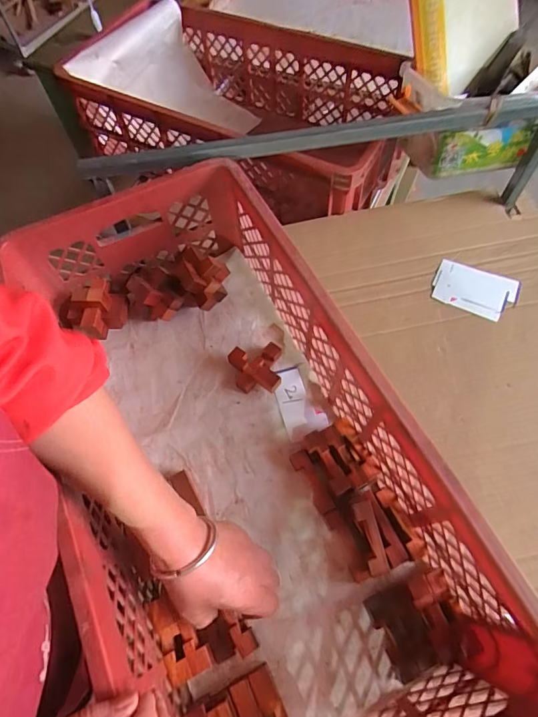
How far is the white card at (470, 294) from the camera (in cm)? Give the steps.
Edge pixels: (432, 279), (515, 304)
Actual size ≈ 13.7 cm
Apparent size = √((515 − 432)² + (304 − 279)²) = 87 px
Focal length ≈ 410 px
Distance from the camera = focal length × actual size ÷ apparent size = 410 × 13.7 ÷ 87 = 64.6 cm
